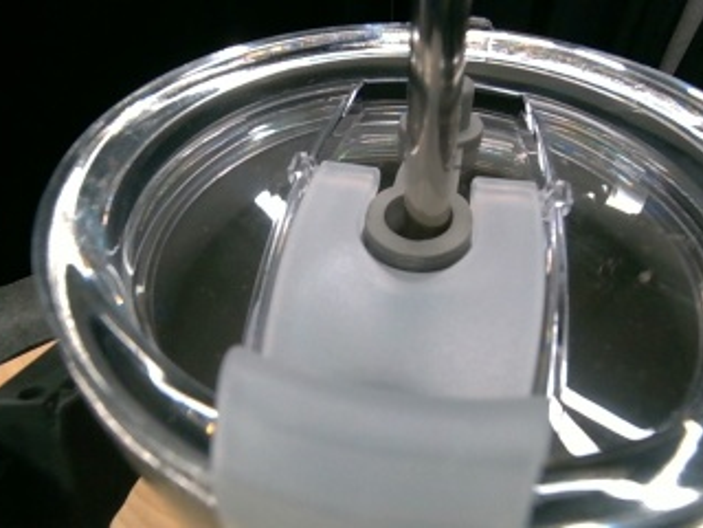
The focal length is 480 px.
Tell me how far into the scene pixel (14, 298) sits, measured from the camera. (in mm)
1366
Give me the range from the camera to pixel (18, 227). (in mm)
1241
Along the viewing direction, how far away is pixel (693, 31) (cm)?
160.2
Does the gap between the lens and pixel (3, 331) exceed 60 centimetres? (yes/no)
yes
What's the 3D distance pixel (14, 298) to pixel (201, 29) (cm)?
91.2
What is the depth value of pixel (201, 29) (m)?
1.231
